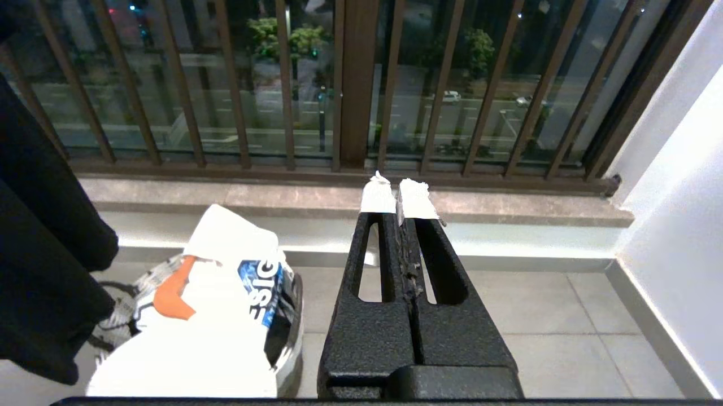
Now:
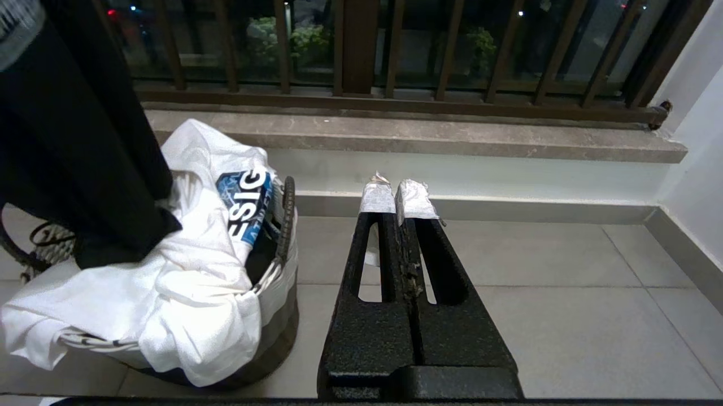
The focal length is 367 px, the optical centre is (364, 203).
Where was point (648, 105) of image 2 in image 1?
[603, 176]
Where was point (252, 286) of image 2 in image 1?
[270, 367]
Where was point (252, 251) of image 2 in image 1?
[269, 333]
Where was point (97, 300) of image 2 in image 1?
[154, 379]
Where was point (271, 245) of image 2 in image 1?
[285, 326]
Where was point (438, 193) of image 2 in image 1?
hidden
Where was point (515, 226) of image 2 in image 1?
[490, 275]
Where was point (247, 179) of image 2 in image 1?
[263, 268]
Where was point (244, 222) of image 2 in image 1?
[262, 307]
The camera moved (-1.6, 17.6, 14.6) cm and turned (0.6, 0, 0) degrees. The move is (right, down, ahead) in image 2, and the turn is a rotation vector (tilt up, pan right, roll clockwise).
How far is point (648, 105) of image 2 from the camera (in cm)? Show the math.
Same point in image 1: (603, 176)
Lens distortion: small
Without the rotation = (603, 176) rotated by (-0.6, 0, 0) degrees = (603, 180)
Parallax in y = 180 - 105 = 75 px
Pixels from centre = 180 - 203 = -23 px
Depth = (focal length * move down - pixels from centre * move ahead) / parallax = (367 * 17.6 - (-23) * 14.6) / 75 = (6459.2 - (-335.8)) / 75 = 6795 / 75 = 90.6 cm
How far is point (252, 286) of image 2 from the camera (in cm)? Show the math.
Same point in image 1: (270, 367)
Lens distortion: small
Without the rotation = (270, 367) rotated by (-0.6, 0, 0) degrees = (270, 372)
Parallax in y = 372 - 286 = 86 px
Pixels from centre = 372 - 203 = 169 px
Depth = (focal length * move down - pixels from centre * move ahead) / parallax = (367 * 17.6 - 169 * 14.6) / 86 = (6459.2 - 2467.4) / 86 = 3991.8 / 86 = 46.4 cm
